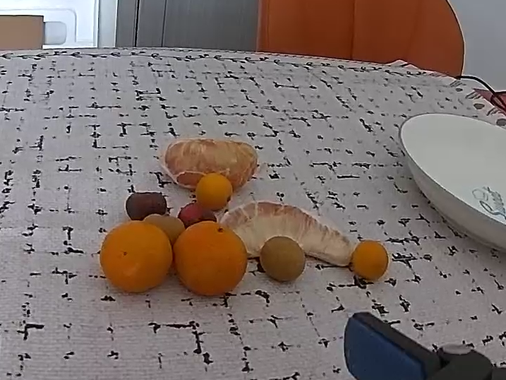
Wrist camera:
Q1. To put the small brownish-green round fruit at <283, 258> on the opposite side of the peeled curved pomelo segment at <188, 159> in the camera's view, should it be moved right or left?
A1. left

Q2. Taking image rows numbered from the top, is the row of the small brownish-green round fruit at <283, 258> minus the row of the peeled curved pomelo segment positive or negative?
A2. positive

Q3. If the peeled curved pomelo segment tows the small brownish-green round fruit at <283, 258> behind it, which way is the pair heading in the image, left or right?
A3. left

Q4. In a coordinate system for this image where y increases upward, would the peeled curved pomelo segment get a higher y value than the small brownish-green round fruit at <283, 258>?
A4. yes

